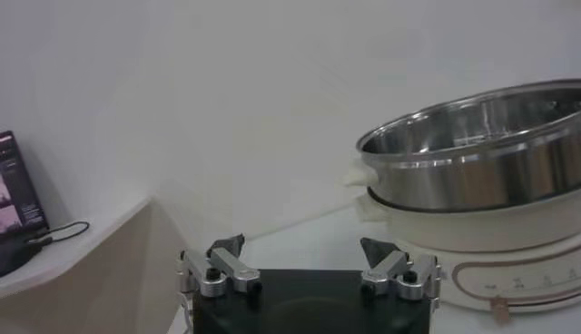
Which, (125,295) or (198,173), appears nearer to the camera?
(198,173)

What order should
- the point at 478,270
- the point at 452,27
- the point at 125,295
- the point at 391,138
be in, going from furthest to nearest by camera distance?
1. the point at 125,295
2. the point at 452,27
3. the point at 391,138
4. the point at 478,270

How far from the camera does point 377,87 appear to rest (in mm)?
721

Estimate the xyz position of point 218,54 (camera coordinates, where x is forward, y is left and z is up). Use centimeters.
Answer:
(69.4, 17.1, 26.4)

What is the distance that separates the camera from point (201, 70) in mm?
701

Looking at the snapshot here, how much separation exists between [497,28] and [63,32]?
3.294ft

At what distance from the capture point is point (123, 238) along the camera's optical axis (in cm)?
79.4

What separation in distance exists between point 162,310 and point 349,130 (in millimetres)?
731

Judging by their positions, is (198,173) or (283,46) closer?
(283,46)

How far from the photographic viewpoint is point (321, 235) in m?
0.695

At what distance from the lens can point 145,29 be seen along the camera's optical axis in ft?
2.217

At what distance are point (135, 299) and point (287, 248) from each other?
1.632ft

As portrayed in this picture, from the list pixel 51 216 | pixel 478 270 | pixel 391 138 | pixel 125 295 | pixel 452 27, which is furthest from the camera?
pixel 125 295

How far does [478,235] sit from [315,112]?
476 millimetres

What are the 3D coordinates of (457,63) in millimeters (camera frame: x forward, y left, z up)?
(710, -396, 252)

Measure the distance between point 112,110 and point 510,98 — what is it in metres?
0.820

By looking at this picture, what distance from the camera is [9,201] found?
2.367 ft

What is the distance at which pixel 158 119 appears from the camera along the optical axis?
0.726 meters

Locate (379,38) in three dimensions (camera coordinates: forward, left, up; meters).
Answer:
(0.694, -0.206, 0.303)

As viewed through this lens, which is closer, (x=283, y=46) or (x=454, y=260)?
(x=454, y=260)

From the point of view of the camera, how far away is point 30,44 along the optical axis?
678 millimetres

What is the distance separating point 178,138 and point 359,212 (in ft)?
1.629

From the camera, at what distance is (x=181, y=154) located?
29.46 inches
